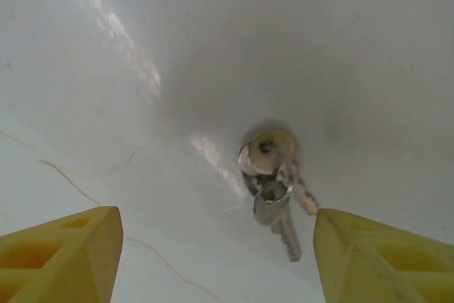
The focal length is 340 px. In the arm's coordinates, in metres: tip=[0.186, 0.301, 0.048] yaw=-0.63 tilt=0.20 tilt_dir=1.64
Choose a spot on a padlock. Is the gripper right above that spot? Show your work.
Padlock: pixel (266, 152)
Going straight down, the gripper lands at: (230, 164)
Offset right in the picture ~ 0.013 m
Offset up in the picture ~ 0.008 m
Picture right, in the arm's axes = (cos(yaw), sin(yaw)) = (cos(-0.63), sin(-0.63)) = (0.808, -0.589)
Picture up, in the arm's axes = (-sin(yaw), cos(yaw)) = (0.589, 0.808)
Move = offset right * picture right + offset up * picture up = 0.013 * (0.808, -0.589) + 0.008 * (0.589, 0.808) = (0.015, -0.001) m
Target = tip + move = (0.186, 0.301) + (0.015, -0.001) = (0.201, 0.300) m
Distance to move = sqrt(0.015**2 + (-0.001)**2) = 0.015 m
Lined up (within 0.02 m)? 0.015 < 0.02, so yes
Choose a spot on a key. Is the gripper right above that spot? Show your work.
Key: pixel (287, 230)
Going straight down, the gripper lands at: (230, 164)
Offset right in the picture ~ 0.022 m
Offset up in the picture ~ -0.027 m
Picture right, in the arm's axes = (cos(yaw), sin(yaw)) = (cos(-0.63), sin(-0.63)) = (0.808, -0.589)
Picture up, in the arm's axes = (-sin(yaw), cos(yaw)) = (0.589, 0.808)
Move = offset right * picture right + offset up * picture up = 0.022 * (0.808, -0.589) + (-0.027) * (0.589, 0.808) = (0.002, -0.035) m
Target = tip + move = (0.186, 0.301) + (0.002, -0.035) = (0.188, 0.266) m
Distance to move = sqrt(0.002**2 + (-0.035)**2) = 0.035 m
Lined up (within 0.02 m)? 0.035 >= 0.02, so no
